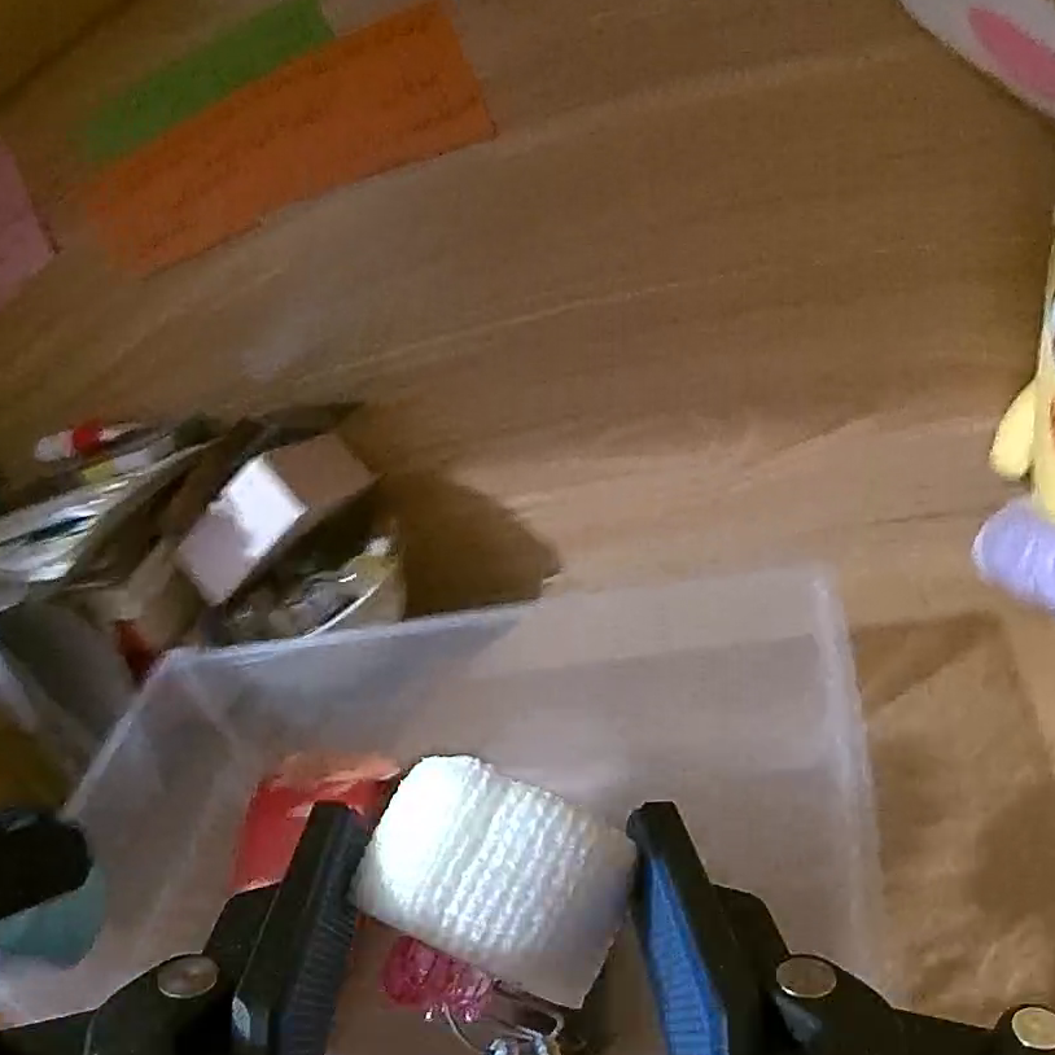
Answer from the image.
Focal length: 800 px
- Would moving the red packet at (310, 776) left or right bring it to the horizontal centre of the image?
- Right.
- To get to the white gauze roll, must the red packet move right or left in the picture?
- Right.
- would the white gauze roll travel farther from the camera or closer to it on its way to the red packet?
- Farther.
